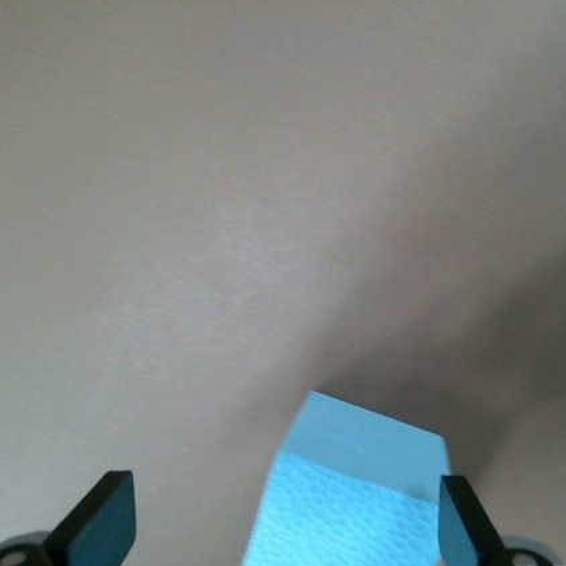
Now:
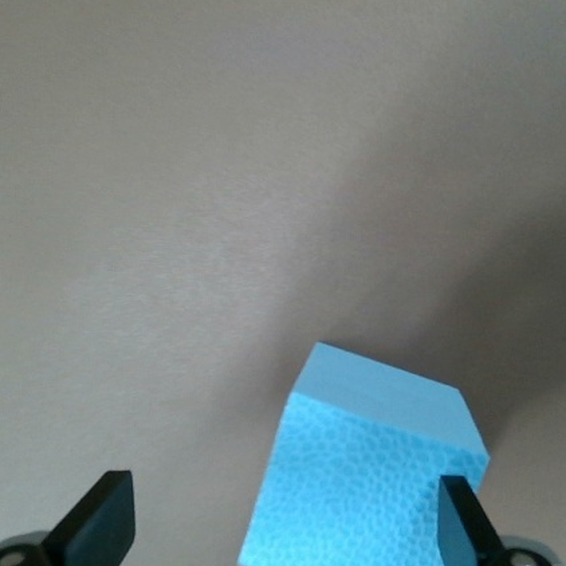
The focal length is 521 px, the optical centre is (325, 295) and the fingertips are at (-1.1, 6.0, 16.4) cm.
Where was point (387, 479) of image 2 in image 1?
[364, 530]
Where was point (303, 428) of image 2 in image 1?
[289, 482]
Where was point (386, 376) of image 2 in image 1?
[372, 426]
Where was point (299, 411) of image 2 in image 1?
[286, 467]
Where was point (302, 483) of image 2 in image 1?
[289, 530]
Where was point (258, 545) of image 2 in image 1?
out of view
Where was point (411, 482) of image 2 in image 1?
[386, 533]
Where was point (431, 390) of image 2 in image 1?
[413, 439]
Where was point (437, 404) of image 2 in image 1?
[417, 454]
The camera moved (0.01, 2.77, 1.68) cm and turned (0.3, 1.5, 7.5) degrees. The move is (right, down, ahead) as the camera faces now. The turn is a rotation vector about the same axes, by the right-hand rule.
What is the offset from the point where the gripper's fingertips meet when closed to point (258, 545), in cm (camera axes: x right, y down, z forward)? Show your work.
Match in image 1: out of view, so can't triangulate
Depth: about 15.4 cm
Right of the camera = (x - centre x) * depth / focal length = (258 - 325) * 15.4 / 521 = -2.0 cm
Down from the camera = (y - centre y) * depth / focal length = (545 - 295) * 15.4 / 521 = 7.4 cm
Offset = (right, down, depth) - fingertips = (-2.0, 7.4, 15.4) - (-1.1, 6.0, 16.4) = (-0.9, 1.4, -1.0) cm
Would closing now pinch that exact spot? maybe
